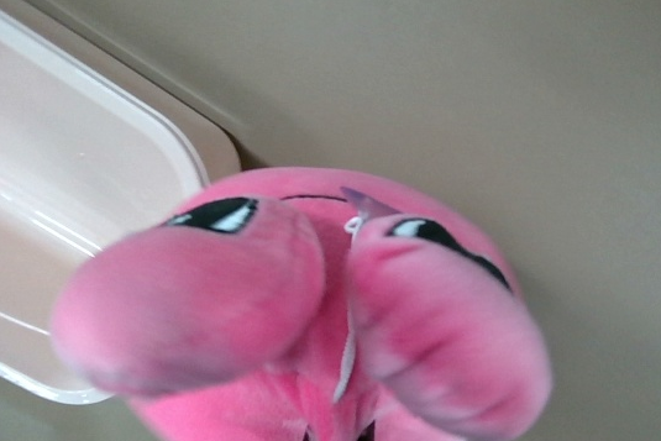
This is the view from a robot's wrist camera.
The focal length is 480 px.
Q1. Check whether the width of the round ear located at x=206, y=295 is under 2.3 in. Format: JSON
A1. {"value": true}

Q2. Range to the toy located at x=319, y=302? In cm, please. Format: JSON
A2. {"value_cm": 12.0}

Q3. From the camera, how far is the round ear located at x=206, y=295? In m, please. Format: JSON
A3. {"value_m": 0.094}

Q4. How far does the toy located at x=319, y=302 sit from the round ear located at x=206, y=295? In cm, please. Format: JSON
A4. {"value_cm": 3.2}

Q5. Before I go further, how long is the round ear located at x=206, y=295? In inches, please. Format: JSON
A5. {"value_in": 2.4}

